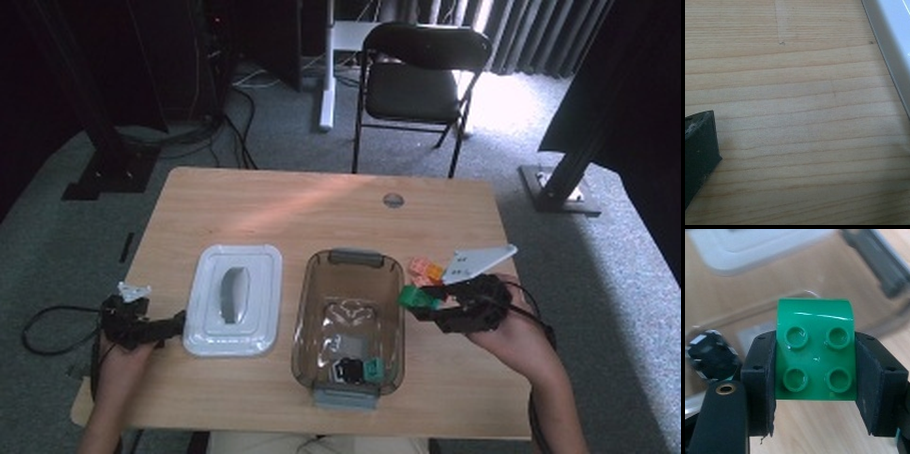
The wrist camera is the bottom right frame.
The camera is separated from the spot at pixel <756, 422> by 8 centimeters.
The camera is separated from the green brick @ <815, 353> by 10 centimeters.
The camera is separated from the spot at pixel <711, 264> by 35 centimeters.
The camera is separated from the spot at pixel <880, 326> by 17 centimeters.
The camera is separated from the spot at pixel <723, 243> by 37 centimeters.
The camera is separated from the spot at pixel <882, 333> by 17 centimeters.
